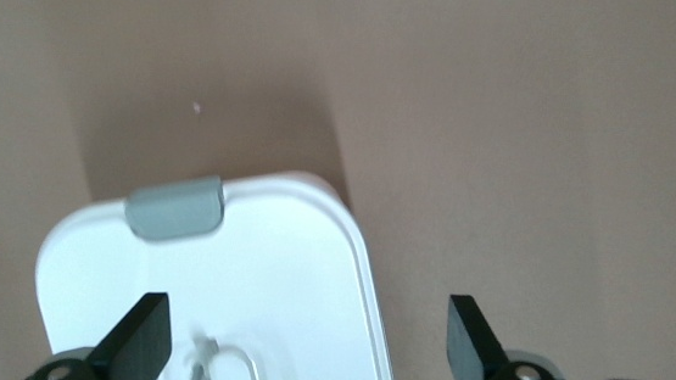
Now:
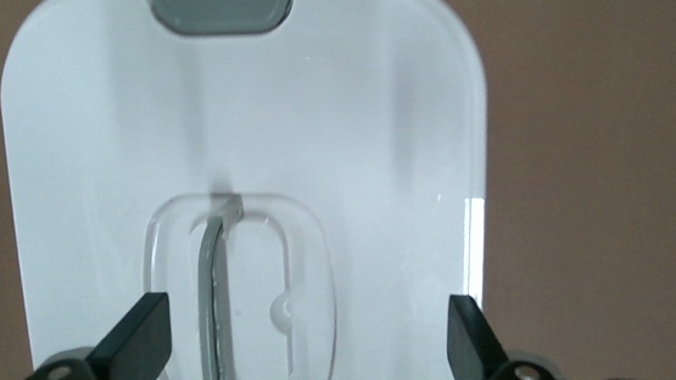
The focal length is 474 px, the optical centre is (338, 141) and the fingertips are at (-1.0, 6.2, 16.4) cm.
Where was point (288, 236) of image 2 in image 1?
[251, 360]
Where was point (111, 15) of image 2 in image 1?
[104, 234]
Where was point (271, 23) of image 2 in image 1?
[212, 226]
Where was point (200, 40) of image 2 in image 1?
[167, 245]
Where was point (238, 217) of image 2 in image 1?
[214, 353]
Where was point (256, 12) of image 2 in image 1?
[200, 221]
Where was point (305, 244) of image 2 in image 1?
[264, 364]
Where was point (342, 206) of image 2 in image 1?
[284, 336]
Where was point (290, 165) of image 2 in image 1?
[244, 314]
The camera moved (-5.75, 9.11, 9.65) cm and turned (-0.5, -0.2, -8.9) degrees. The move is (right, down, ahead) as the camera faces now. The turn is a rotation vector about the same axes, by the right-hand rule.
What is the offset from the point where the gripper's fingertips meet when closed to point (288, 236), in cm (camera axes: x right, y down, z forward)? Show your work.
Same point in image 1: (251, 360)
Lens distortion: small
Without the rotation = (251, 360) rotated by (0.5, 0.2, 8.9) degrees = (221, 339)
Parallax in y = 339 - 236 = 103 px
Pixels from centre = 339 - 141 = 198 px
Depth = (focal length * move down - pixels from centre * move ahead) / parallax = (474 * 9.11 - 198 * 9.65) / 103 = (4318.14 - 1910.7) / 103 = 2407.44 / 103 = 23.4 cm
Right of the camera = (x - centre x) * depth / focal length = (288 - 338) * 23.4 / 474 = -2.5 cm
Down from the camera = (y - centre y) * depth / focal length = (236 - 141) * 23.4 / 474 = 4.7 cm
Offset = (right, down, depth) - fingertips = (-2.5, 4.7, 23.4) - (-1.0, 6.2, 16.4) = (-1.5, -1.5, 7.0) cm
Is that point where the fingertips would close? no
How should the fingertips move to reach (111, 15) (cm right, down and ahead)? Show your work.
Same point in image 1: (104, 234)
Lens distortion: small
Without the rotation = (104, 234) rotated by (0.5, 0.2, 8.9) degrees = (95, 193)
Parallax in y = 193 - 15 = 178 px
Pixels from centre = 193 - 141 = 52 px
Depth = (focal length * move down - pixels from centre * move ahead) / parallax = (474 * 9.11 - 52 * 9.65) / 178 = (4318.14 - 501.8) / 178 = 3816.34 / 178 = 21.4 cm
Right of the camera = (x - centre x) * depth / focal length = (111 - 338) * 21.4 / 474 = -10.2 cm
Down from the camera = (y - centre y) * depth / focal length = (15 - 141) * 21.4 / 474 = -5.7 cm
Offset = (right, down, depth) - fingertips = (-10.2, -5.7, 21.4) - (-1.0, 6.2, 16.4) = (-9.2, -11.9, 5.0) cm
Is that point where the fingertips would close? no
